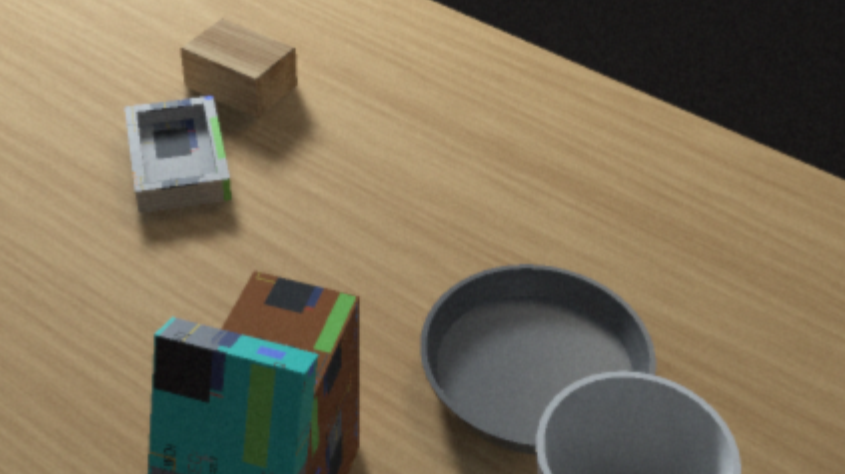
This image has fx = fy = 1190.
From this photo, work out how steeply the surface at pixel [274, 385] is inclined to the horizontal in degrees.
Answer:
70
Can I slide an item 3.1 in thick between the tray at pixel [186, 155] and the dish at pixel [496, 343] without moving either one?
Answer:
yep
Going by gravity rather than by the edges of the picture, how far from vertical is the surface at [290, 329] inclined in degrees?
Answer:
90
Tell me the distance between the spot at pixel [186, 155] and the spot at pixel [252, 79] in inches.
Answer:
2.5
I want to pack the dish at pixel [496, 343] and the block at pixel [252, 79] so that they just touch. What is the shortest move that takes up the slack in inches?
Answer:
7.8
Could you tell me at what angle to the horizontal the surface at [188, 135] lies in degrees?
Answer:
0
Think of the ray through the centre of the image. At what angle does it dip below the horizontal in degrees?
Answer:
44
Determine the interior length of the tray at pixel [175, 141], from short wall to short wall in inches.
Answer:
2.6
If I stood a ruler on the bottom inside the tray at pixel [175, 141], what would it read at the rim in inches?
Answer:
0.4
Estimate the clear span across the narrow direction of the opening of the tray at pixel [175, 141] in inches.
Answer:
1.6
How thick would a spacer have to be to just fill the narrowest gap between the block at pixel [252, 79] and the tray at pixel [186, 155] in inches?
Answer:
0.5
